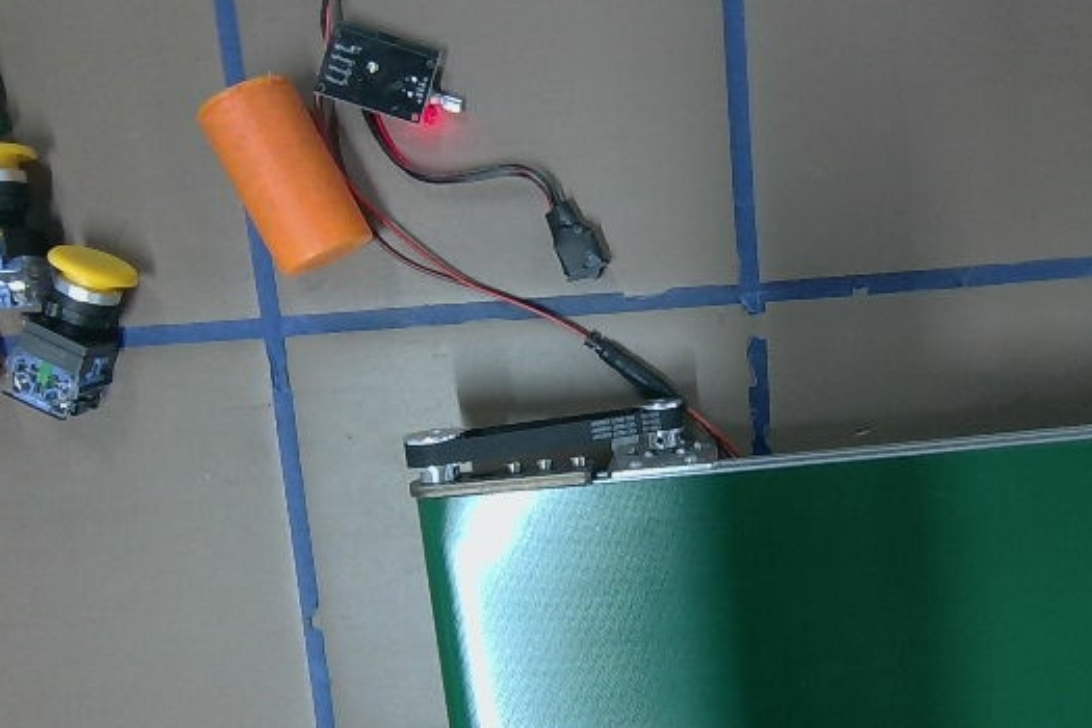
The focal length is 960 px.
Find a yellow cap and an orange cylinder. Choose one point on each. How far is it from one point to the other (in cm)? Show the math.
Yellow cap: at (92, 269), depth ≈ 45.5 cm
Orange cylinder: at (258, 127), depth ≈ 43.7 cm
Gap in the image plane ≈ 10.6 cm
Depth gap = 45.5 - 43.7 = 1.8 cm
Straight-line distance = √(gap in the image plane² + depth gap²) = √(10.6² + 1.8²) = 10.8 cm
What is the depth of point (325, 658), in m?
0.516
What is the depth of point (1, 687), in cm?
52.4
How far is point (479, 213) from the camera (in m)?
0.474
